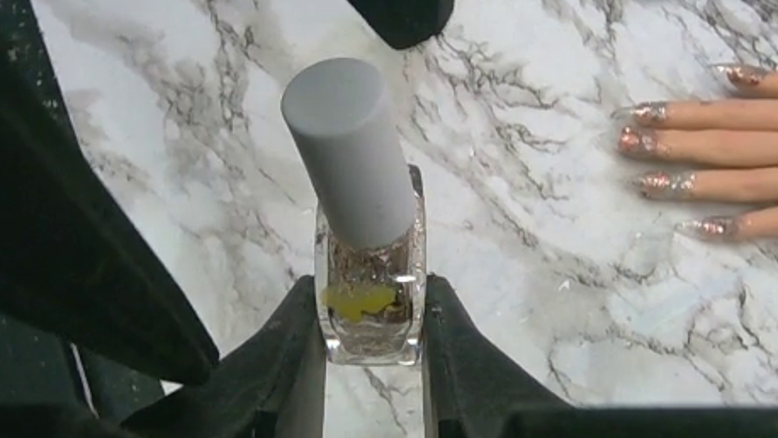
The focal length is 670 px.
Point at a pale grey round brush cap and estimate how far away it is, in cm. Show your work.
Location: (337, 104)
Edge pixels: (308, 172), (396, 135)
Span in pixels = √((396 - 308)² + (172 - 135)²) = 95 px
Actual span ≈ 1.4 cm
Distance from the camera = focal length × actual span / span in pixels = 670 × 1.4 / 95 = 9.9 cm
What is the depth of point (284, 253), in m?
0.30
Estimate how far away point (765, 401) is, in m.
0.28
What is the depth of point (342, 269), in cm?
11.8
